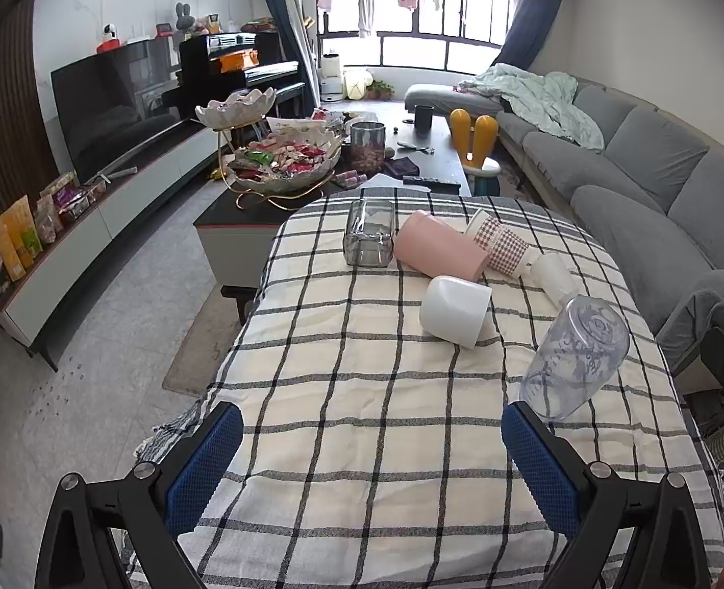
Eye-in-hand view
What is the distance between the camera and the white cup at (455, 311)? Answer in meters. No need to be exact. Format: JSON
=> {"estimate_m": 0.29}
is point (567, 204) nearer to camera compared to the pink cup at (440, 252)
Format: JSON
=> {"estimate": false}
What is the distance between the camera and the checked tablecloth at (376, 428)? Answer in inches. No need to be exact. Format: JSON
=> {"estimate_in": 10}
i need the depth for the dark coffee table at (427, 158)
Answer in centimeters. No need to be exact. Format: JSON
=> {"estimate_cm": 97}
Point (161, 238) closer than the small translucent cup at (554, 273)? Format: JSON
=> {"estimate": false}
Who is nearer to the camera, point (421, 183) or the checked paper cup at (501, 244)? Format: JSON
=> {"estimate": "checked paper cup at (501, 244)"}
